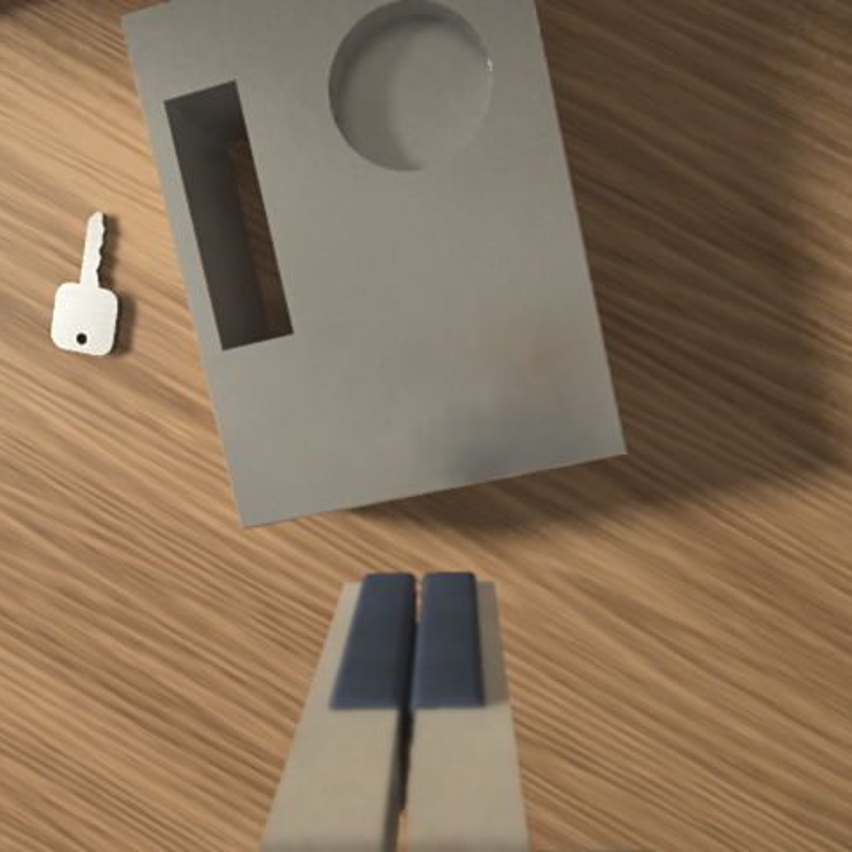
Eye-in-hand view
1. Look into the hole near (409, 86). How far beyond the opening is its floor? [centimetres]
0.9 cm
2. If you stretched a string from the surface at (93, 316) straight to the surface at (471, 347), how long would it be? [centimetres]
13.2 cm
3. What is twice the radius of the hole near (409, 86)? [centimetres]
4.2 cm
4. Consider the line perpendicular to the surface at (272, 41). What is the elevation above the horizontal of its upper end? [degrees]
90°
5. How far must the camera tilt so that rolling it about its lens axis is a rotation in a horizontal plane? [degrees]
10°
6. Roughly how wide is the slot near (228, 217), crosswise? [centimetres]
2.0 cm
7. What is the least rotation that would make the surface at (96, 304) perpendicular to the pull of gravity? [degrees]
0°
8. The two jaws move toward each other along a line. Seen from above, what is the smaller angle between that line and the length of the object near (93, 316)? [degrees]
78°
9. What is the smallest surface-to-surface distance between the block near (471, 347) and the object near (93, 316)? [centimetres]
3.8 cm
